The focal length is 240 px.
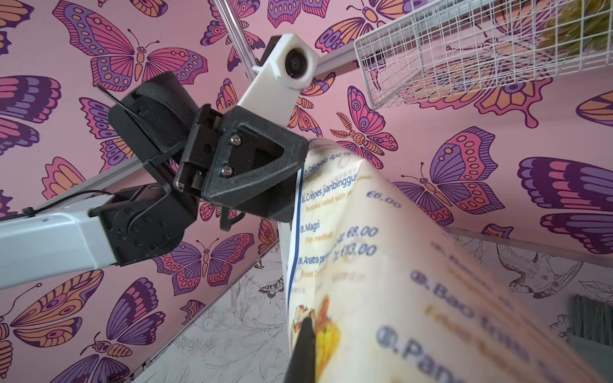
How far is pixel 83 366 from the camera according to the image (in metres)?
0.597

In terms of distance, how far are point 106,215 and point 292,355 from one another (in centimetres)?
24.9

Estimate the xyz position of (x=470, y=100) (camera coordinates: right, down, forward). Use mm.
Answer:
(276, -143, 402)

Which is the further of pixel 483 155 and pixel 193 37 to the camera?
pixel 193 37

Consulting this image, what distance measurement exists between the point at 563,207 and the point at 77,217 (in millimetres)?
651

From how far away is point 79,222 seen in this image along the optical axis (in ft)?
0.774

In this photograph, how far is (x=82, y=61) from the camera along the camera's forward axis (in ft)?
1.806

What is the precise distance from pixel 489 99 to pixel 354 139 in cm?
30.6

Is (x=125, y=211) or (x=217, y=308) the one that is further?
(x=217, y=308)

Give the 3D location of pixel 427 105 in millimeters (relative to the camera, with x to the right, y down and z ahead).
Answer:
(231, -152, 457)

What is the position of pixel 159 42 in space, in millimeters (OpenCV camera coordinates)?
(-369, -350, 629)

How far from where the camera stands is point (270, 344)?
1.632 feet

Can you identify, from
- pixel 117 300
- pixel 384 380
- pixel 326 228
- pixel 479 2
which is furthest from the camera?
pixel 117 300

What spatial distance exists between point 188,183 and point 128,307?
2.133 ft

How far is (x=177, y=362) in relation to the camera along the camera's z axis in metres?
0.565

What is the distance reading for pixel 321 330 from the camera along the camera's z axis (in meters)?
0.073

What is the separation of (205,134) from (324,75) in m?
0.491

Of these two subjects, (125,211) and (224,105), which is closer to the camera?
(125,211)

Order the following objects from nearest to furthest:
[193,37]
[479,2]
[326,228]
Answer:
1. [326,228]
2. [479,2]
3. [193,37]

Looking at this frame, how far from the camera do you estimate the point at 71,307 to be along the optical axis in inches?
22.46

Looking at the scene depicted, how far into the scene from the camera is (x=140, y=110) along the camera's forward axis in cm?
21.5

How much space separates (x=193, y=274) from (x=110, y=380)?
285 millimetres

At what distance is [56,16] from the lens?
0.523 metres
